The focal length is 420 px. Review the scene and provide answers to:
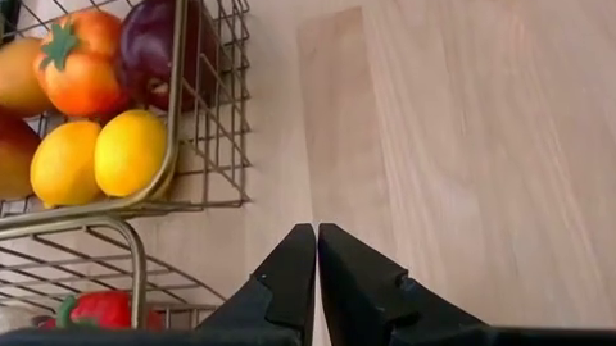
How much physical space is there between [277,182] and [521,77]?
6.19 inches

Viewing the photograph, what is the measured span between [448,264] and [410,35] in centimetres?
14.8

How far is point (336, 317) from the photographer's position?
0.297 feet

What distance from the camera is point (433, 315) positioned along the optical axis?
2.47 inches

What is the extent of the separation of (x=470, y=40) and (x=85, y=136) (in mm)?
262

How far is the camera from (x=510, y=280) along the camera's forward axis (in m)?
0.22

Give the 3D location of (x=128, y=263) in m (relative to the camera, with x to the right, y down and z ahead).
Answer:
(-0.127, 0.064, 0.284)

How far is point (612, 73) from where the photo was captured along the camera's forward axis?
0.769ft

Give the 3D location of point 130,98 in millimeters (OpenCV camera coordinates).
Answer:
(-129, -54, 292)

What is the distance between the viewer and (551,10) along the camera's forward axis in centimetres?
25.5

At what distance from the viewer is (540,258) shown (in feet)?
0.71

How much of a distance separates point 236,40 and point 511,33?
0.18 meters

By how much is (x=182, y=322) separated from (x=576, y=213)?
0.23 meters

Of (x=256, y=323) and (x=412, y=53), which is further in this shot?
(x=412, y=53)

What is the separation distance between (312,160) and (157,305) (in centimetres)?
14.1

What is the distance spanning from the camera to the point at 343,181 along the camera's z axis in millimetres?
259

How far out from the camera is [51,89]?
0.28 meters

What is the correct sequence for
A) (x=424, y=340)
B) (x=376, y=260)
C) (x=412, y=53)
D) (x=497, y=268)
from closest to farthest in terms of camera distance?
(x=424, y=340) < (x=376, y=260) < (x=497, y=268) < (x=412, y=53)

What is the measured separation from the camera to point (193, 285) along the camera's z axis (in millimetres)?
265

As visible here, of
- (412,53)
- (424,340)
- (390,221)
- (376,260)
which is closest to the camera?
(424,340)

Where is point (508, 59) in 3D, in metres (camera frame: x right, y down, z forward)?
(0.118, -0.067, 0.253)

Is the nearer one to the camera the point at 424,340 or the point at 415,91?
the point at 424,340

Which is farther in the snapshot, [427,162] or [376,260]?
[427,162]
